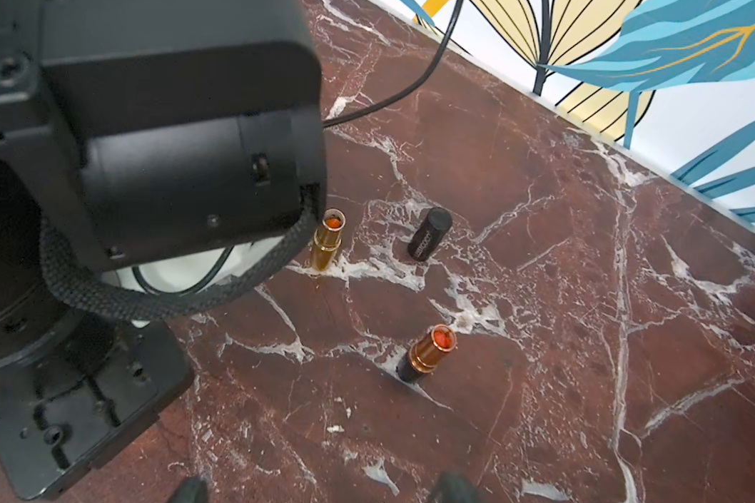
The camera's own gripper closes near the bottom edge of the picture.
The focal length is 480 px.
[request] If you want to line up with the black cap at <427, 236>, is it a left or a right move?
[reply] right
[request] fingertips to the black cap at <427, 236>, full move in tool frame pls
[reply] right by 7.9 centimetres, down by 8.5 centimetres and forward by 26.7 centimetres
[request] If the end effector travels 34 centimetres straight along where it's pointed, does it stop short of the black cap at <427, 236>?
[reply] no
